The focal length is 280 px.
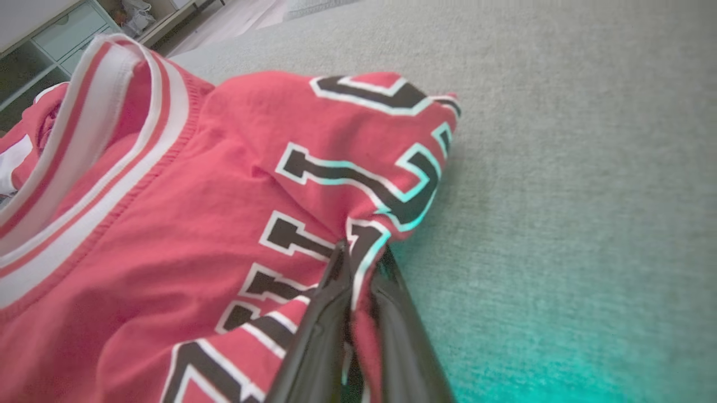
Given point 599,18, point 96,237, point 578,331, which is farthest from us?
point 599,18

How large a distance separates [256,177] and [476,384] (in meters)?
0.097

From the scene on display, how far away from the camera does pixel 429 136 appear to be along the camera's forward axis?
8.5 cm

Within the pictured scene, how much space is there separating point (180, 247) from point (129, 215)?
0.029m

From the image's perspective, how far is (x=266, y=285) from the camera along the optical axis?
0.297 feet

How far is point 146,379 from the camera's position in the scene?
0.078m

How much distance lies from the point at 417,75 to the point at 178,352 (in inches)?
6.32

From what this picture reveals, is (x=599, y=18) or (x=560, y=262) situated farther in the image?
(x=599, y=18)

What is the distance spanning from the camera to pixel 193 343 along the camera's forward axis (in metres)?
0.077

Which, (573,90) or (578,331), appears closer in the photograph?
(578,331)

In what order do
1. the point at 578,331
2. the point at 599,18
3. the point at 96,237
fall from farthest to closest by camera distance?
the point at 599,18 > the point at 96,237 > the point at 578,331

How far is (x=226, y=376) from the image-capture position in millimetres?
71

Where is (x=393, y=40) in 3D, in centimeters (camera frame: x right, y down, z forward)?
(2.3, -12.2, 18.1)

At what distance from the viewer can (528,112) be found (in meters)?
0.112

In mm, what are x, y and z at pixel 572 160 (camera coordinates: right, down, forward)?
(76, -22, 96)

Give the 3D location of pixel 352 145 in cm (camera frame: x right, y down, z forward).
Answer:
(-0.2, -2.5, 8.7)

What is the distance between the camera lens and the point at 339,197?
9.2 cm

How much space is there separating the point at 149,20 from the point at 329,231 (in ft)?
9.411

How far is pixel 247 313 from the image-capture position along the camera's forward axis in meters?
0.090

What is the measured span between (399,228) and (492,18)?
15.9cm

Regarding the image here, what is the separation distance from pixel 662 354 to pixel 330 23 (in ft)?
0.977

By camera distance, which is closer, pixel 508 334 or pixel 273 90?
pixel 508 334

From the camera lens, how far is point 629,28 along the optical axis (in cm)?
12.2
